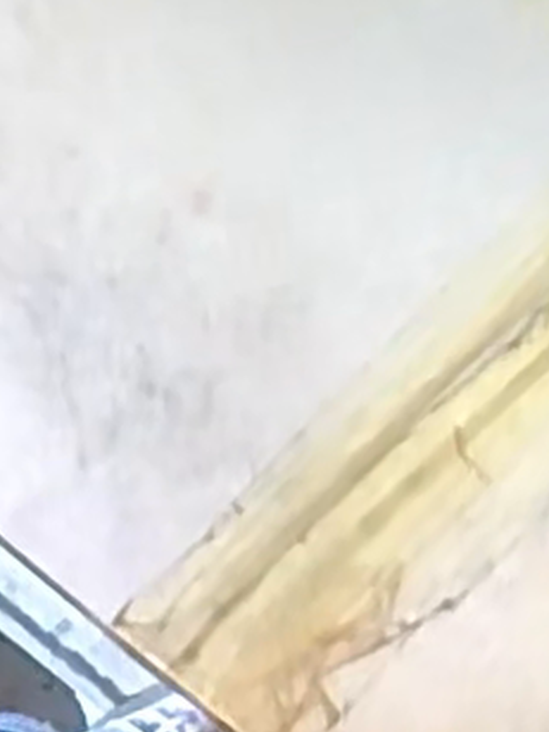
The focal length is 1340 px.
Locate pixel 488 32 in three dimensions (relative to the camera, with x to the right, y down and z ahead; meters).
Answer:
(0.104, -0.164, 0.673)

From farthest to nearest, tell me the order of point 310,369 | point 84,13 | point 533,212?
point 84,13 → point 533,212 → point 310,369

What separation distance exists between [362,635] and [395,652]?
0.042 ft

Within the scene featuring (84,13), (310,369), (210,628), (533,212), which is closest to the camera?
(210,628)

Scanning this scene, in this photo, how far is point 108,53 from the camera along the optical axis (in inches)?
25.35

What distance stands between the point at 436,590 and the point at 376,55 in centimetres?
28.9

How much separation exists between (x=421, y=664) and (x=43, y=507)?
14.7cm

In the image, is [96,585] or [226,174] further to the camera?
[226,174]

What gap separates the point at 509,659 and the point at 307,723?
78 mm

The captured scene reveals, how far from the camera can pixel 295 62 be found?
2.153 ft

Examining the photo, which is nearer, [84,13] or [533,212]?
[533,212]

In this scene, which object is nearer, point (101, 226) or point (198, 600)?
point (198, 600)

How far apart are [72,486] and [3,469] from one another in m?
0.03

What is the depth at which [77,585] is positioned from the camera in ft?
1.56

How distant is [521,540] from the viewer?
0.51 m

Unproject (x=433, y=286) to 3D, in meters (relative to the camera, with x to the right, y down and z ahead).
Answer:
(0.066, -0.033, 0.571)

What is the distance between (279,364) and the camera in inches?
21.33

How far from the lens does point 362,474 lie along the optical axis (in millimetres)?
515

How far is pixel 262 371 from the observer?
21.19 inches

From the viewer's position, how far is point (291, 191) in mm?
601

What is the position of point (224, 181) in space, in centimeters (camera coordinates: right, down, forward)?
(-2.3, -8.2, 59.8)

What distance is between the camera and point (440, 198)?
1.982ft

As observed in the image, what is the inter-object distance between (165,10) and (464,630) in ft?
1.16
